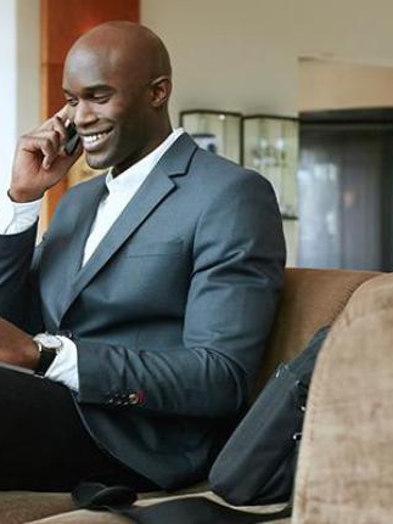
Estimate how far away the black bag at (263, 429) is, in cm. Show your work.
Opposite edges: (319, 330), (279, 503)
Physical span ≈ 26.1 cm
Span in the image = √((319 − 279)² + (503 − 330)²) = 178 px
Focal length ≈ 1290 px
Distance from the camera = focal length × physical span / span in the image = 1290 × 26.1 / 178 = 189.2 cm
